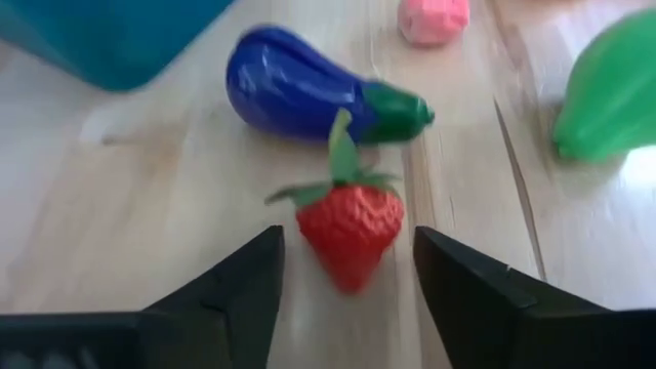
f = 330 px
From the end effector fingertips to the purple eggplant at (297, 94) it is 5.2 cm.
Lining the jaws up with the red strawberry at (350, 228) requires a translation of 0.4 cm to the left and 1.0 cm up.
